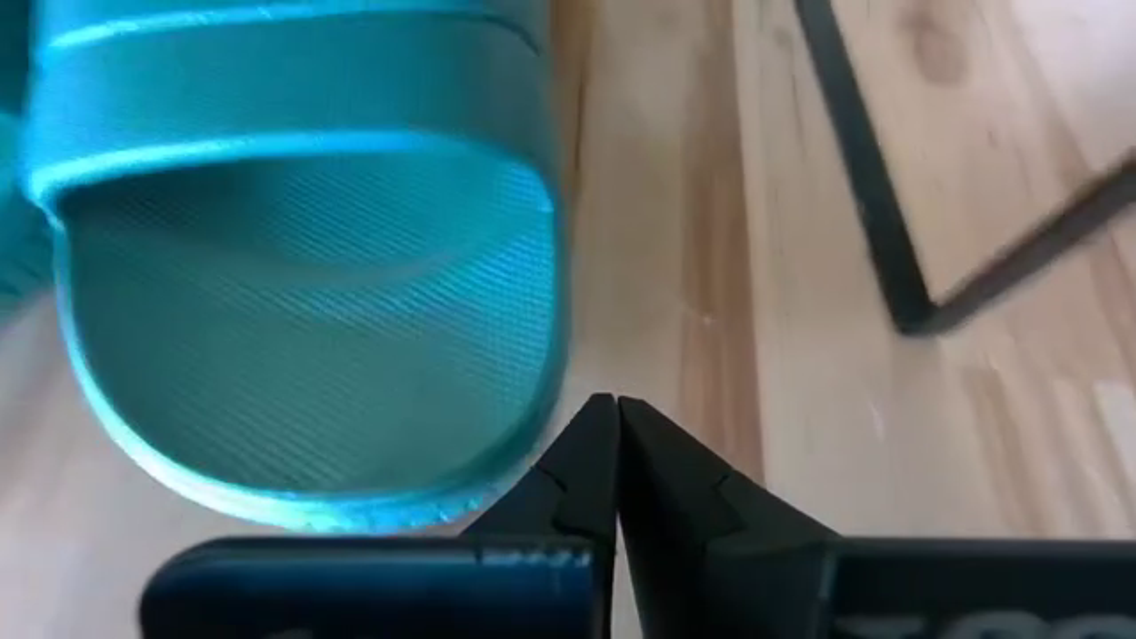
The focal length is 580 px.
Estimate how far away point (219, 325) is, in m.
0.112
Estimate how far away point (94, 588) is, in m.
0.106
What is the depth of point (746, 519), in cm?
6.1
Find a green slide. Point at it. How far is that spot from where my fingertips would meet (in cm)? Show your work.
Where the fingertips would meet: pixel (626, 425), depth: about 11.0 cm
Green slide: pixel (304, 267), depth: about 12.1 cm
Ahead = object depth - fingertip depth = 12.1 - 11.0 = 1.1 cm
Right of the fingertips: about -6.7 cm
Down from the fingertips: about -3.1 cm
Distance = sqrt(ahead^2 + right^2 + down^2) = sqrt(1.1^2 + (-6.7)^2 + (-3.1)^2) = 7.5 cm
